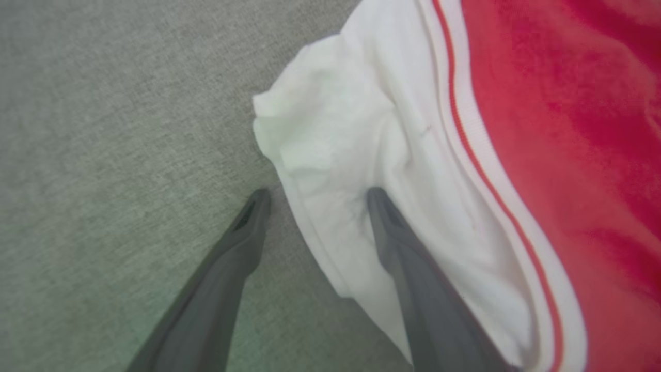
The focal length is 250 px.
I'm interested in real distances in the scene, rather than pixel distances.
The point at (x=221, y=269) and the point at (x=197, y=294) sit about 0.8 cm from each other.
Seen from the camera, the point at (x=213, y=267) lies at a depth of 6.6 cm.
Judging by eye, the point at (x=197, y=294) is 5.9 cm from the camera.
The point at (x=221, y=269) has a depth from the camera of 6.6 cm.
